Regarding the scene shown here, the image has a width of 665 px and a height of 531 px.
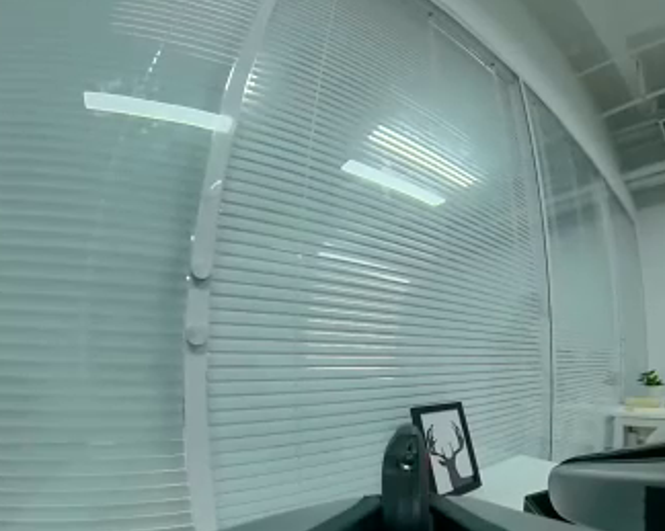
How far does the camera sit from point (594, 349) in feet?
3.692

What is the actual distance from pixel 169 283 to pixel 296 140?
0.371 metres

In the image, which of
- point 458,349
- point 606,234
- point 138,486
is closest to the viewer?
point 138,486

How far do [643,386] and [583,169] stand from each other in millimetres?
1538

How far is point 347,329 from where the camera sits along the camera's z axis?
23.14 inches

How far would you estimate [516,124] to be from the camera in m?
1.172

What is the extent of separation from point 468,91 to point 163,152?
3.368ft

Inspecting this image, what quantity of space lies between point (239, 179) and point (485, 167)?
2.566 feet

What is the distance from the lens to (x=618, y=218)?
183.7cm

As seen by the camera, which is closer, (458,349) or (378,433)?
(378,433)

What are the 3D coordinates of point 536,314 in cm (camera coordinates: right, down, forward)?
(69.8, 14.6, 90.9)

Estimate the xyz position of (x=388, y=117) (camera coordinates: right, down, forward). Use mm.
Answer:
(133, -389, 791)

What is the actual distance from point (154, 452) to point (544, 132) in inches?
73.95

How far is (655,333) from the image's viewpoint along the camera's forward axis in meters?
1.784

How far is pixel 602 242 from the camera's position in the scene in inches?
57.57

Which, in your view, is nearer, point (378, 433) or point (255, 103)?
point (378, 433)

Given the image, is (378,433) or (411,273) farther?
(411,273)

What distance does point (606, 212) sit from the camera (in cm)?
164.6

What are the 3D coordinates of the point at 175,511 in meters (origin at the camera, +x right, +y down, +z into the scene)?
(-0.263, 0.355, 0.369)

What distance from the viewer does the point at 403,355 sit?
626mm

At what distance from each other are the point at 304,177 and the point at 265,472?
0.549 metres

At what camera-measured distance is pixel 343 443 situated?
1.690ft

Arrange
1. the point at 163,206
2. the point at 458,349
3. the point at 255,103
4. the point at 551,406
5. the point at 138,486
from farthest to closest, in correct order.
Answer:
1. the point at 551,406
2. the point at 458,349
3. the point at 255,103
4. the point at 163,206
5. the point at 138,486
